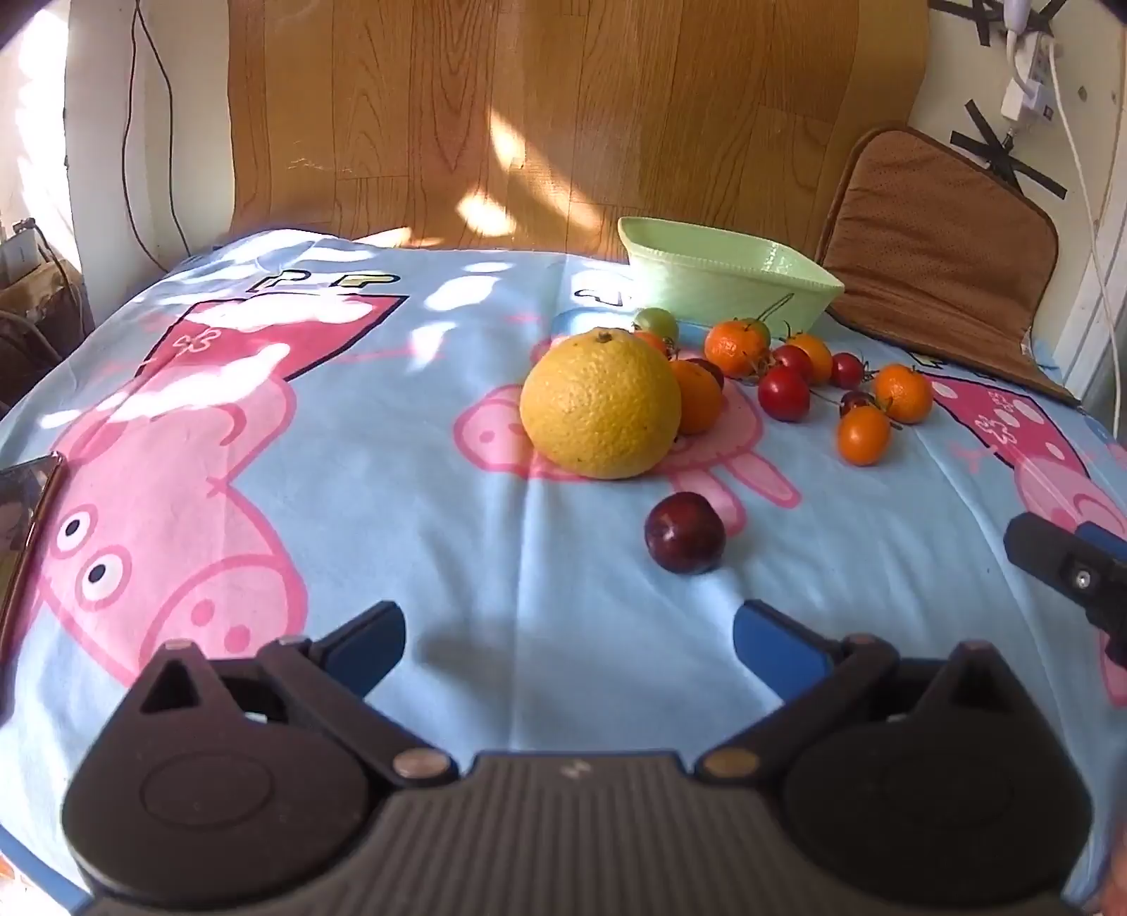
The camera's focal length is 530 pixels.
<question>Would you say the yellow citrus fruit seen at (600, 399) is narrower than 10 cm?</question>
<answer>Yep.</answer>
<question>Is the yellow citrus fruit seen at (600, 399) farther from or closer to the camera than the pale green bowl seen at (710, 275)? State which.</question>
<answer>Closer.</answer>
